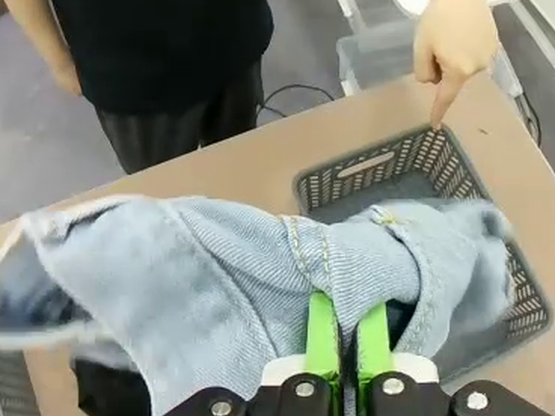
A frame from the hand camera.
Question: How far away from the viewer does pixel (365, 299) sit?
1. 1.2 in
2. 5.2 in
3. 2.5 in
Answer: 2

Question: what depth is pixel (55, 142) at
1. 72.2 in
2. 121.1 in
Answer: 1

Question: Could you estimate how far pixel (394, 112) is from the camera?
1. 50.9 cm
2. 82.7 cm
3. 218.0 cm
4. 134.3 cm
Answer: 2

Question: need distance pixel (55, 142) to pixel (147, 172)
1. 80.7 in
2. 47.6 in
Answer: 2

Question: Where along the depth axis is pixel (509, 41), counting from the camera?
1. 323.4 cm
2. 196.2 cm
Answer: 2

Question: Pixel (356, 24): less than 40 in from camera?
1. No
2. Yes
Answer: 1

